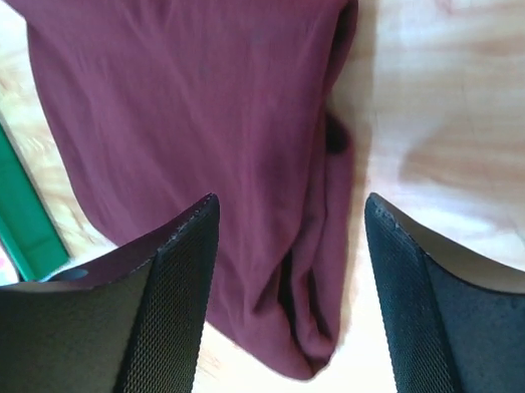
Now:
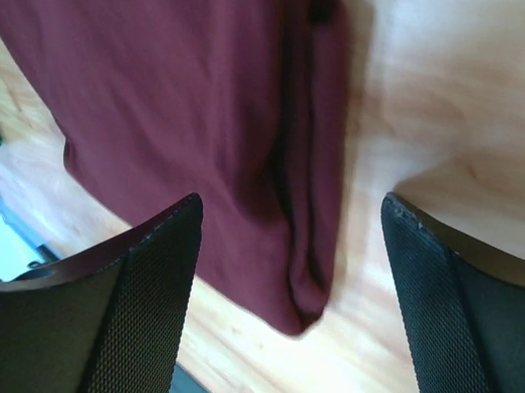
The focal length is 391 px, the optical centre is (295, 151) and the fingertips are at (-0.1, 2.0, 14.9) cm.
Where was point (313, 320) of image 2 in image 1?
[321, 365]
